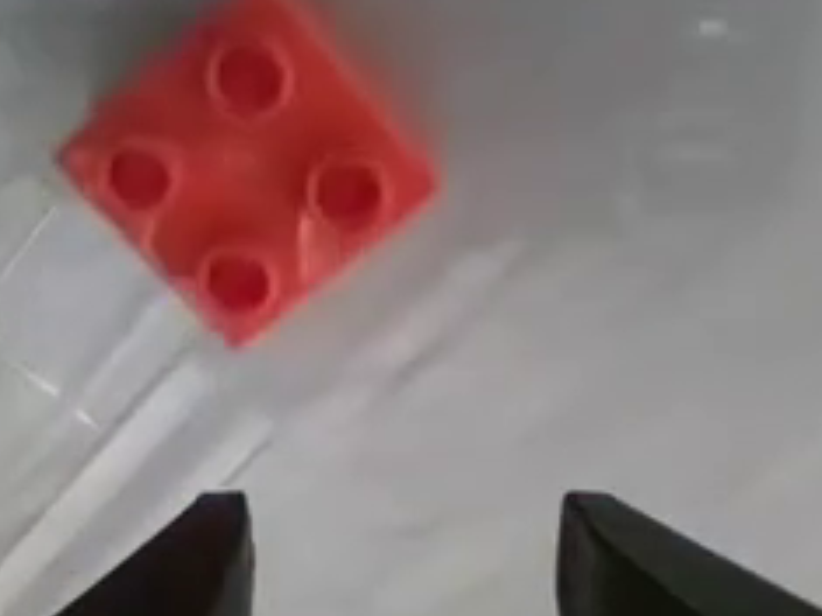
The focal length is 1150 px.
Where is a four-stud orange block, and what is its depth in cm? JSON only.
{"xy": [250, 148], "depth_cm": 13.0}
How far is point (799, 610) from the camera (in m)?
0.08
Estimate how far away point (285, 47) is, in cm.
12.5
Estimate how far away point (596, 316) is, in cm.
16.0
